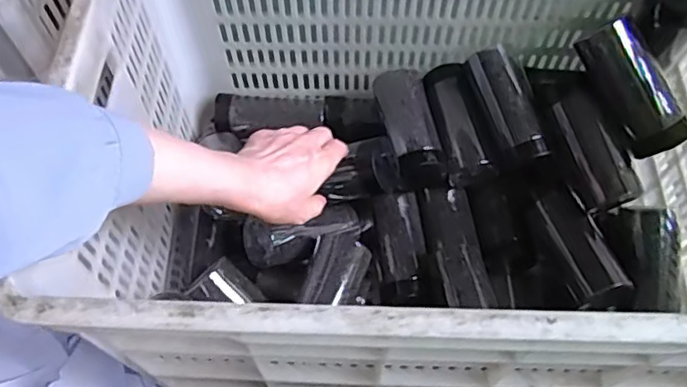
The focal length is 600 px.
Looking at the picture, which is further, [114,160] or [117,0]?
[117,0]

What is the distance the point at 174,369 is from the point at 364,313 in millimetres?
227

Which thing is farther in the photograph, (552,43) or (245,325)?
(552,43)

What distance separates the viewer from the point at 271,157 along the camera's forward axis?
0.539 meters

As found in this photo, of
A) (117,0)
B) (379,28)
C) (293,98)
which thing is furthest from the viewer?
(293,98)

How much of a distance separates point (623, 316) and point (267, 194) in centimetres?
28.5

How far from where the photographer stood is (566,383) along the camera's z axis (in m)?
0.505

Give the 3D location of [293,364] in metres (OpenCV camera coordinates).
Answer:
(-0.042, 0.142, 0.502)

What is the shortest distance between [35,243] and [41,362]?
1.267 feet

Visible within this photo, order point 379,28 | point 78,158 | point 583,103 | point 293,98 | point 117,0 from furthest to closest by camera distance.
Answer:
point 293,98 → point 379,28 → point 583,103 → point 117,0 → point 78,158

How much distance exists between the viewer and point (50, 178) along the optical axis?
1.091 ft

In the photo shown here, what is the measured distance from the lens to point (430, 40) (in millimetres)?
723

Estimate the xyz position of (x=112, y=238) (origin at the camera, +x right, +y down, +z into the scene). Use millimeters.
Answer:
(-210, 41, 548)

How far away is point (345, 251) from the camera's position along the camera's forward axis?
0.634m

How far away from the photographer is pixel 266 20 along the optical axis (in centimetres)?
70.2

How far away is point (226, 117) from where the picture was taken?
0.812 meters

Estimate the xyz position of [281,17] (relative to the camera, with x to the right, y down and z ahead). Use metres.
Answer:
(-0.072, -0.204, 0.697)

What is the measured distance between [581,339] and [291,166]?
0.924ft

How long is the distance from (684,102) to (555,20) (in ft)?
0.532

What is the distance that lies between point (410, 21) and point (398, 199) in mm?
210

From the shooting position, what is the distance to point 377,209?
2.385 ft

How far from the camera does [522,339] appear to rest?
14.41 inches

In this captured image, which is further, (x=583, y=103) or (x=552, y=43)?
(x=552, y=43)
